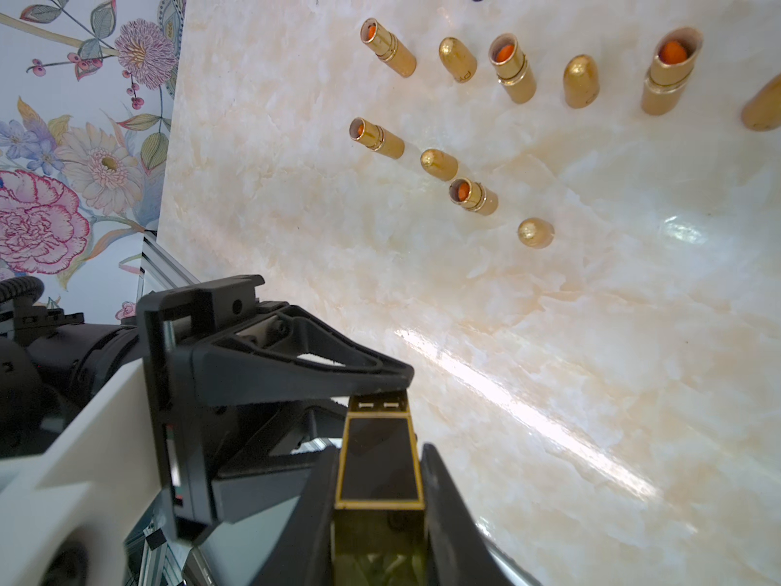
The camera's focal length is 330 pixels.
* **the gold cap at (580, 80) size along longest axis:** 1.3 in.
